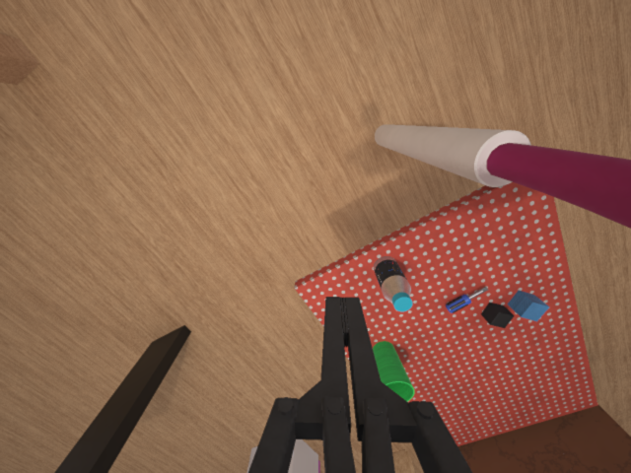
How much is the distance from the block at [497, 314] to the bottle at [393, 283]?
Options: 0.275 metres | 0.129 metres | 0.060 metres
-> 0.275 metres
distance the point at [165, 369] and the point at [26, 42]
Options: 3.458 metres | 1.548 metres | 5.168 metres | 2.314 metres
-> 1.548 metres
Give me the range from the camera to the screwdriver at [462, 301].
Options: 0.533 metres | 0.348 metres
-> 0.533 metres
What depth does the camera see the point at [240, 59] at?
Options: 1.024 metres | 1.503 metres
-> 1.024 metres
